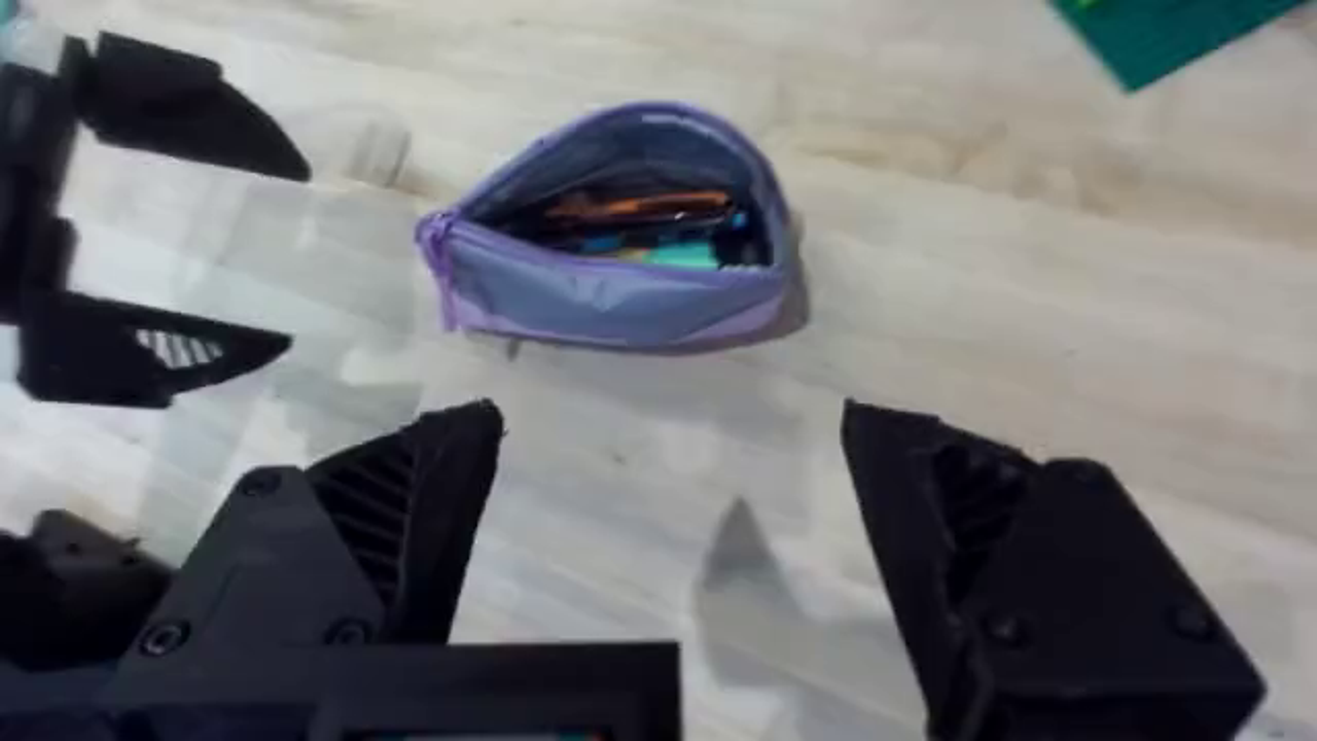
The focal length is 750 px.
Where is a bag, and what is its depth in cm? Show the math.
Position in the image: (523, 289)
Edge pixels: (420, 225), (789, 225)
Size in the image = 789 - 420 = 369 px
Actual size ~ 19.3 cm
Depth = focal length * actual size / size in the image = 750 * 19.3 / 369 = 39.2 cm
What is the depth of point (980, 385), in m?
0.394
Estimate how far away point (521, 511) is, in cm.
44.1
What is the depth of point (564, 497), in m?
0.436
